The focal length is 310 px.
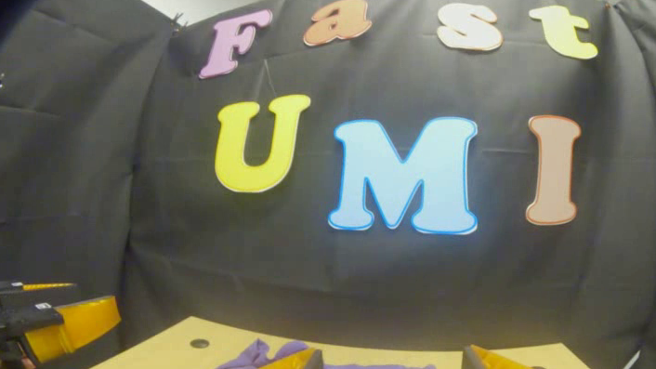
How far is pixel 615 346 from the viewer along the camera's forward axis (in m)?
0.380

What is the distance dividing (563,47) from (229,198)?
108.5cm

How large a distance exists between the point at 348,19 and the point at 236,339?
1114 millimetres

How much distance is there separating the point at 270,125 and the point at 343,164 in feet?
0.872

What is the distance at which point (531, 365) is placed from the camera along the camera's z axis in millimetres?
433

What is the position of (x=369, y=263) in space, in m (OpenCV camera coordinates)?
(0.094, 0.210, 0.669)

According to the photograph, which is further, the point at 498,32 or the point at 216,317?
the point at 216,317

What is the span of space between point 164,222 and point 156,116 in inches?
17.68

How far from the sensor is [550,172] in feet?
1.809

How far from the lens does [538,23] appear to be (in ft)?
2.004

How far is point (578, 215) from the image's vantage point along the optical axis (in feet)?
1.717

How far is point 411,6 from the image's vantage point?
768 mm

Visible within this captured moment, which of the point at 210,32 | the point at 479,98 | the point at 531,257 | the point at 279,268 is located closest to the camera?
the point at 531,257

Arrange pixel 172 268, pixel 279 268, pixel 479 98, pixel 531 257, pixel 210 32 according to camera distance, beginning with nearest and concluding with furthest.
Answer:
pixel 531 257 → pixel 479 98 → pixel 279 268 → pixel 172 268 → pixel 210 32

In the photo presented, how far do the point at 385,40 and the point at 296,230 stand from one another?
0.651m

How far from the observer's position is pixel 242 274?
0.773m

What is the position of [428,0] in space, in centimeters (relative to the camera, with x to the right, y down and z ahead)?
(27.4, -69.5, 75.4)

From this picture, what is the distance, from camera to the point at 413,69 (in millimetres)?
719

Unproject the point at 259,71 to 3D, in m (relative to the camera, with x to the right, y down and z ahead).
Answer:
(-0.237, -0.415, 0.887)

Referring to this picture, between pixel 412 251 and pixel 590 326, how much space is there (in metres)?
0.556

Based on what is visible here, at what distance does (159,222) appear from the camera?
887 mm

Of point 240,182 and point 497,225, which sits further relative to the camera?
point 240,182

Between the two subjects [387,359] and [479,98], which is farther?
[479,98]
